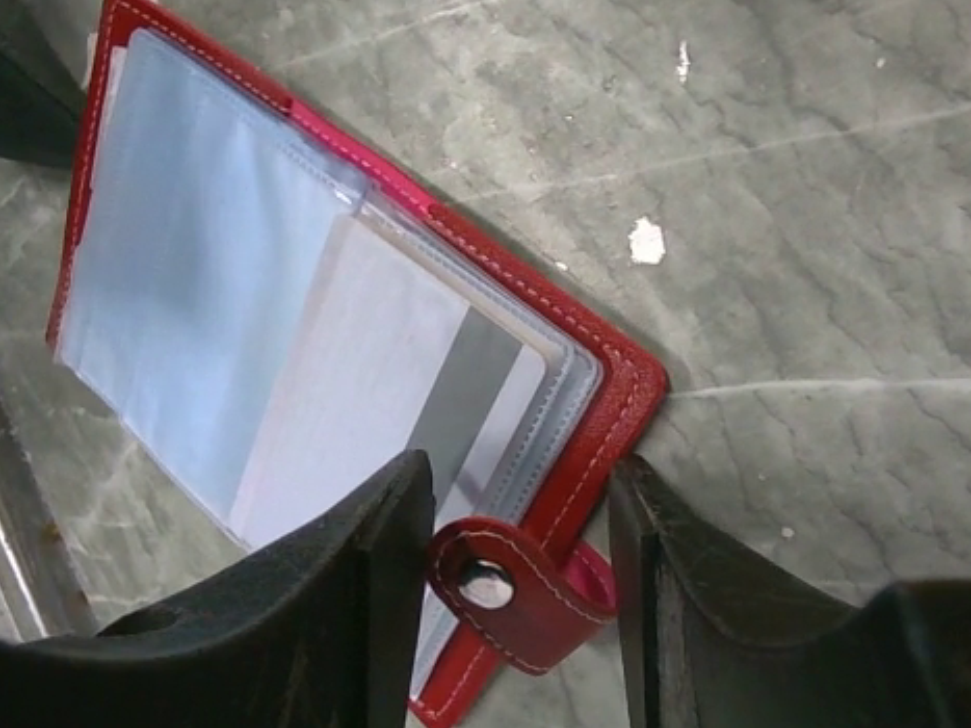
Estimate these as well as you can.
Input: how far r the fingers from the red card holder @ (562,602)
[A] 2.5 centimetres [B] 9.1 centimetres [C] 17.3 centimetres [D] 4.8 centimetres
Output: A
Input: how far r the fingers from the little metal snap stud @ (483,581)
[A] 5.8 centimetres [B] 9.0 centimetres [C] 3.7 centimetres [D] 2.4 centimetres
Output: D
